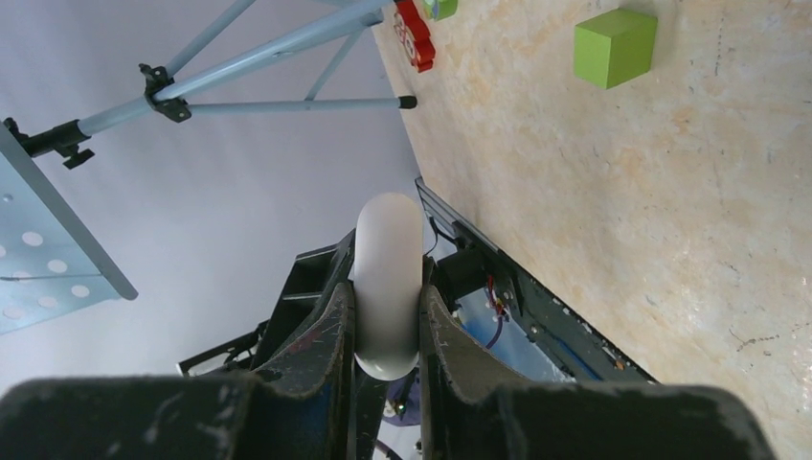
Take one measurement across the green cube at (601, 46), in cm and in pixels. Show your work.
Physical span: about 3.4 cm
Edge pixels: (575, 43), (651, 54)
Apparent span = sqrt((651 - 575)^2 + (54 - 43)^2) = 77 px
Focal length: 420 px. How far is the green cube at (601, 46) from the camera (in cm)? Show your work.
Distance from the camera = focal length * physical span / apparent span = 420 * 3.4 / 77 = 18.5 cm
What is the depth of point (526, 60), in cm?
29.5
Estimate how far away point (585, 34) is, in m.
0.193
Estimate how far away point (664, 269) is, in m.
0.249
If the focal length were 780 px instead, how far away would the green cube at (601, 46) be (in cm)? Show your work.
Distance from the camera = focal length * physical span / apparent span = 780 * 3.4 / 77 = 34.4 cm
